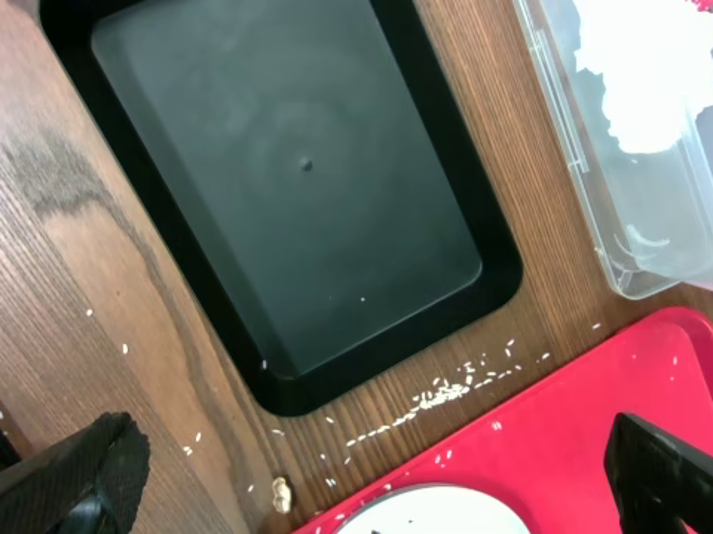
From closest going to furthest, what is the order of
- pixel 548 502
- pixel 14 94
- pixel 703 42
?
pixel 14 94
pixel 703 42
pixel 548 502

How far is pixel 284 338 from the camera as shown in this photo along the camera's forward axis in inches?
12.75

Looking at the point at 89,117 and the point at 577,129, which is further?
the point at 577,129

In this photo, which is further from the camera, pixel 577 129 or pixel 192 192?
pixel 577 129

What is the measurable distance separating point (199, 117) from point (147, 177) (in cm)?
4.8

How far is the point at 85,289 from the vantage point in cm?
30.1

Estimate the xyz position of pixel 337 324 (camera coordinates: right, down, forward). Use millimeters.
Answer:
(-12, 39, 329)

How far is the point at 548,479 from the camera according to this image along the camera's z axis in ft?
1.23

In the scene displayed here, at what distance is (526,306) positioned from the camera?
355 millimetres

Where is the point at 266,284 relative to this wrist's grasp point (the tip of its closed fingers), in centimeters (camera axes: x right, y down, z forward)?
(-6.1, -2.3, 22.2)

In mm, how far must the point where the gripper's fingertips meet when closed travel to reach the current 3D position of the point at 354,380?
228

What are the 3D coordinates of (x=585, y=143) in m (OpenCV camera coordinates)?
(0.166, -0.090, 0.341)

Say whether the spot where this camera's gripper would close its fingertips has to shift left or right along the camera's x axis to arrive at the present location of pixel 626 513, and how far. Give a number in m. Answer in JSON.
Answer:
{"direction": "right", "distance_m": 0.046}

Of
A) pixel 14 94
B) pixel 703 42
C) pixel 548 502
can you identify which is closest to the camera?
pixel 14 94

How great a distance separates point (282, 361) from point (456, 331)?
119mm

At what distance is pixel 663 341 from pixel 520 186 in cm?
18.0

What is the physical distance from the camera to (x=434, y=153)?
32.6 centimetres

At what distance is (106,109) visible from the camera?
28.7 centimetres

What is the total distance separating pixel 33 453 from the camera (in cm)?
30.8

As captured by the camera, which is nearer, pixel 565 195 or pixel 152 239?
pixel 152 239

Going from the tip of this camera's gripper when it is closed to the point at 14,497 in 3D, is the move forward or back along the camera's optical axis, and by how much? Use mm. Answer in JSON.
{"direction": "back", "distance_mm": 30}

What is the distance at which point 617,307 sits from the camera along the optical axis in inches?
14.53

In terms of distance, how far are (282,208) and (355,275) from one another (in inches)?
2.56

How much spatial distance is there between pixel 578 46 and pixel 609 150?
75 mm

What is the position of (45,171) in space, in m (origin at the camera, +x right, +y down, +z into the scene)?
(-0.183, -0.056, 0.290)

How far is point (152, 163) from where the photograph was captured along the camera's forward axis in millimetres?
297

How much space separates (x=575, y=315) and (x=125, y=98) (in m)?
0.34
